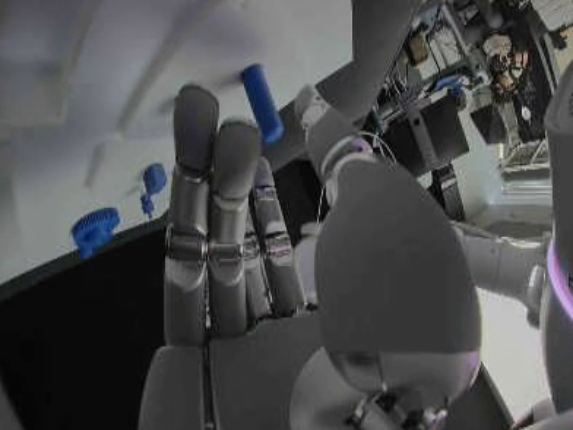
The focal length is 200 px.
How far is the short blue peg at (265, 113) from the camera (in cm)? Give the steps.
Real size ≈ 4.7 cm
Edge pixels: (249, 66), (275, 140)
Apparent size = √((275 − 249)² + (140 − 66)²) = 78 px
Depth = focal length × real size ÷ apparent size = 200 × 4.7 ÷ 78 = 12.1 cm
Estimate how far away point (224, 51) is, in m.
0.098
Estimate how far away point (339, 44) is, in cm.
16.2
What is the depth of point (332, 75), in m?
0.226
